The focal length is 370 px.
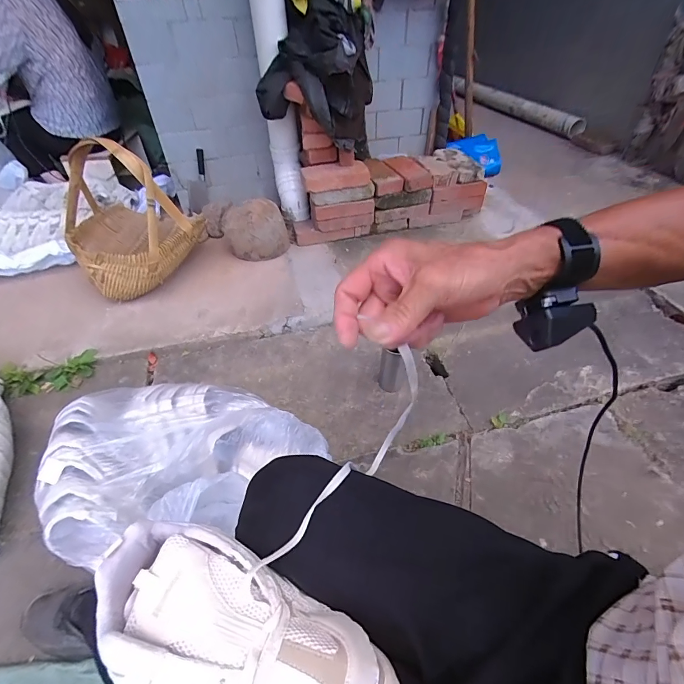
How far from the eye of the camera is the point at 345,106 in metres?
1.23

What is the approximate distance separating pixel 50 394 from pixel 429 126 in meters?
1.77

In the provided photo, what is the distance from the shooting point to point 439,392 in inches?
40.76

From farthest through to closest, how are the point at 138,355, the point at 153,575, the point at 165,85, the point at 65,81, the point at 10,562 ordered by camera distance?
the point at 65,81, the point at 165,85, the point at 138,355, the point at 10,562, the point at 153,575

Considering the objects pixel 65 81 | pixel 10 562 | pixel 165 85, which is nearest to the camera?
pixel 10 562

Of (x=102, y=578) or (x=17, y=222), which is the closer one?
(x=102, y=578)

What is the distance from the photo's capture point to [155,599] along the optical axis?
277 mm

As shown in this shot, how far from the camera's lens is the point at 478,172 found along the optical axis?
151.7cm

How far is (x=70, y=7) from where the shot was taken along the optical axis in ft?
4.61

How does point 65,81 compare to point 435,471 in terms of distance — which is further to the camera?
point 65,81

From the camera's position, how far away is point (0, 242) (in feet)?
4.65

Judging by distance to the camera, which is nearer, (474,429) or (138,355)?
(474,429)

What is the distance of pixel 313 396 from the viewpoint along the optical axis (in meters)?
1.03

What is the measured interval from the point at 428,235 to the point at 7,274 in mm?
1620

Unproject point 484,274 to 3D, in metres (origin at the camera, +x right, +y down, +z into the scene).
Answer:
(0.095, -0.045, 0.250)

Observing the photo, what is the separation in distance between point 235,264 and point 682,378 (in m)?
1.44

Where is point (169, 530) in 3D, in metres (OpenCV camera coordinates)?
(-0.158, 0.173, 0.343)

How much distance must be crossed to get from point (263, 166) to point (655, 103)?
1873 mm

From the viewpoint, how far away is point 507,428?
94.2 cm

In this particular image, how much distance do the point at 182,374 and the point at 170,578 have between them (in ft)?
2.85

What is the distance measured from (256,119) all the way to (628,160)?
6.517 ft

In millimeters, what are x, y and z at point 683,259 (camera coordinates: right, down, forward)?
(279, -67, 304)

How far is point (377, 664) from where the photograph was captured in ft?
0.94
